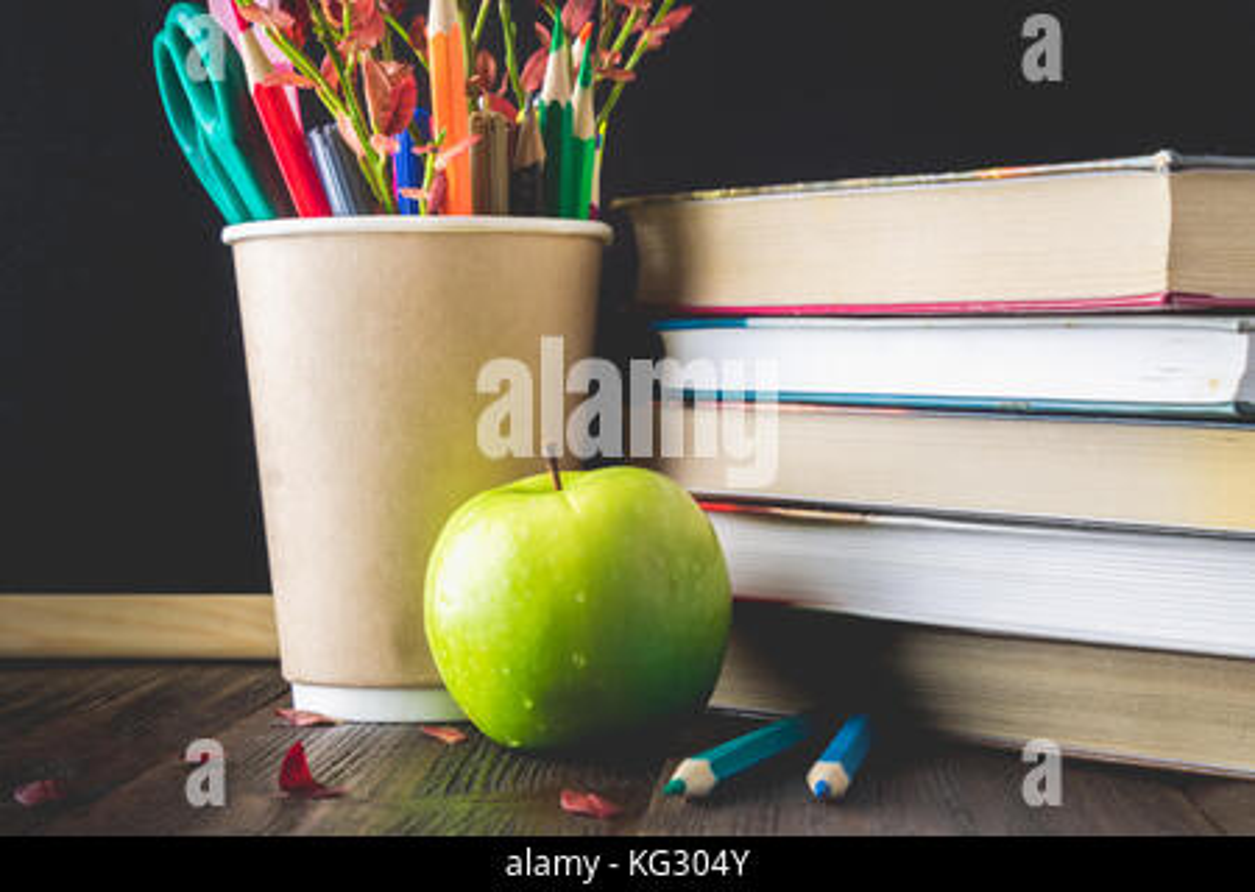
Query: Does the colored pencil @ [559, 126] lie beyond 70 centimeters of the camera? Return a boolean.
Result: False
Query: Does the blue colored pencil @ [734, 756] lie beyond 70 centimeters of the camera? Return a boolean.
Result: False
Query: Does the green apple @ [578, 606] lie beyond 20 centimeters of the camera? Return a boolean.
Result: True
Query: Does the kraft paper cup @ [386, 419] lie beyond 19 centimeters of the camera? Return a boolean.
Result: True
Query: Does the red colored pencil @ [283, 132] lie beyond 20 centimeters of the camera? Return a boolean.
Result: True
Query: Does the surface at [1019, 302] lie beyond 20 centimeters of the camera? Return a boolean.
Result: True
